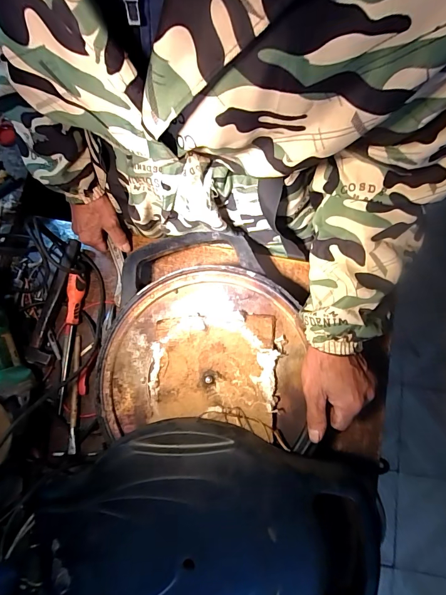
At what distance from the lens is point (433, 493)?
1.139 meters

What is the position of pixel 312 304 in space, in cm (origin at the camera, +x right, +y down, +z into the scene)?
(11.1, 0.9, 43.3)

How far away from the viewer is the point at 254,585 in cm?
40.6

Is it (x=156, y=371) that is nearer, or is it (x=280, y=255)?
(x=156, y=371)

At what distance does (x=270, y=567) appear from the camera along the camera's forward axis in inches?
15.81

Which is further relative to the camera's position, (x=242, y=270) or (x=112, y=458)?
(x=242, y=270)

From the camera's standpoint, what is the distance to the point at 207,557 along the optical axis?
0.405 m

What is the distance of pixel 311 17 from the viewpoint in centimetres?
19.2

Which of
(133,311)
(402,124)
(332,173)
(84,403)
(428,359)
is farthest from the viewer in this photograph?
(428,359)

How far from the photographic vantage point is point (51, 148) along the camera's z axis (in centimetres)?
45.6

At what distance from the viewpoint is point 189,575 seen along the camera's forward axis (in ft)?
1.344

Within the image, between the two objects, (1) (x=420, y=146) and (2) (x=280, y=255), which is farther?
(2) (x=280, y=255)

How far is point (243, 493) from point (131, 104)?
1.299 ft

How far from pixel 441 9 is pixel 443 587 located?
147.0cm

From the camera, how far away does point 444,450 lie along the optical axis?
1167mm

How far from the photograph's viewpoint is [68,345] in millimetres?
560

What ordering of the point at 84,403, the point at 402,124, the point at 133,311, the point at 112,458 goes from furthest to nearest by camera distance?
1. the point at 84,403
2. the point at 133,311
3. the point at 112,458
4. the point at 402,124

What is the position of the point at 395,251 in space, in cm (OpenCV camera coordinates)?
(18.7, -5.0, 37.9)

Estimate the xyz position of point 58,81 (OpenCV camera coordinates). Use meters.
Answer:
(-0.124, -0.163, 0.264)

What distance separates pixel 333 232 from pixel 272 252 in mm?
216

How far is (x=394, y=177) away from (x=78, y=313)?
19.01 inches

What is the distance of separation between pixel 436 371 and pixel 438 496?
40.6 centimetres

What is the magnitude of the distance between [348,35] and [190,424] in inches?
15.30
